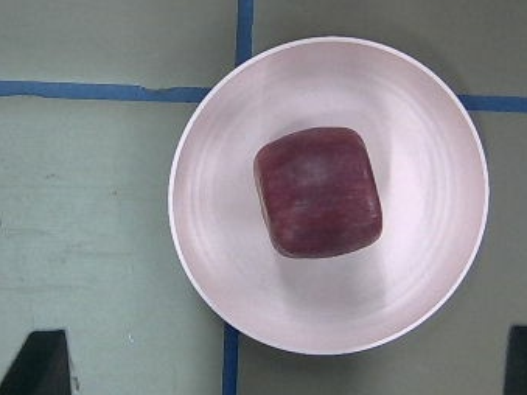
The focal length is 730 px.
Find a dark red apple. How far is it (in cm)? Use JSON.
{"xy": [316, 182], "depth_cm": 38.2}
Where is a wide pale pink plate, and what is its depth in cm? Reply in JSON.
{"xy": [350, 302], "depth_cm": 46.9}
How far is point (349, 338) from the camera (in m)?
0.46
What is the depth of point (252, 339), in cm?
48.0
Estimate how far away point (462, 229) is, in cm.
45.2
